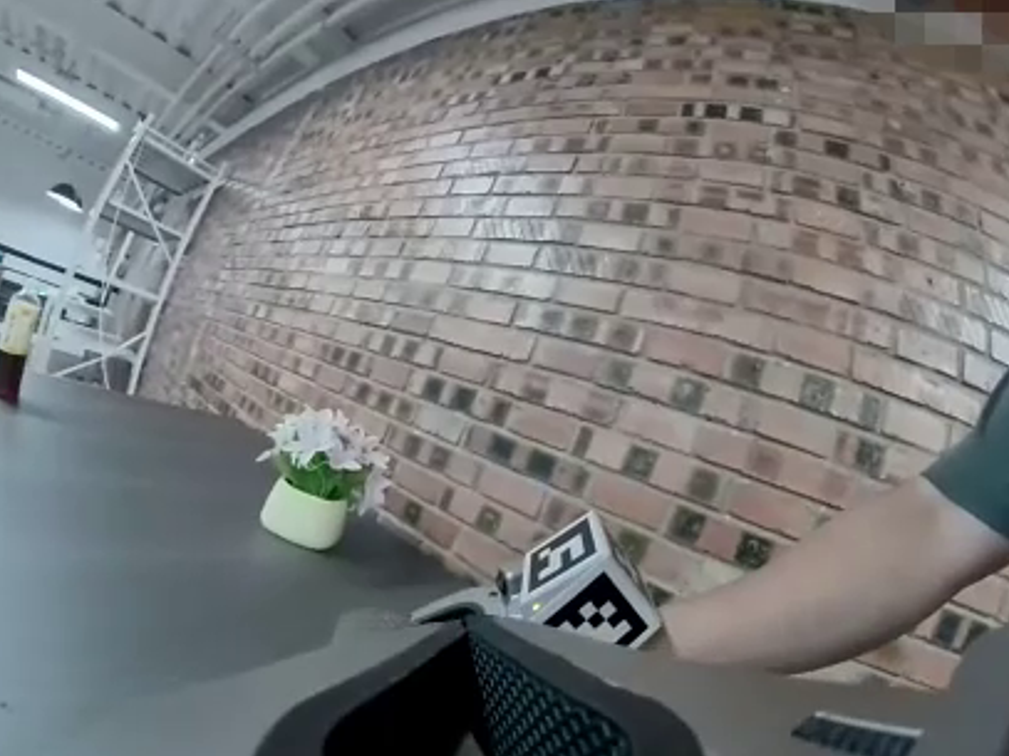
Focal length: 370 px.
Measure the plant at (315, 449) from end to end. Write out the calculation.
Actual size ≈ 18.6 cm
Edges: (275, 429), (386, 485)
Size in pixels = √((386 - 275)² + (485 - 429)²) = 124 px
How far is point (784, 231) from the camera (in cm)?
46.4
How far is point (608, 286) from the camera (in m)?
0.602
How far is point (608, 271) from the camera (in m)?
0.606
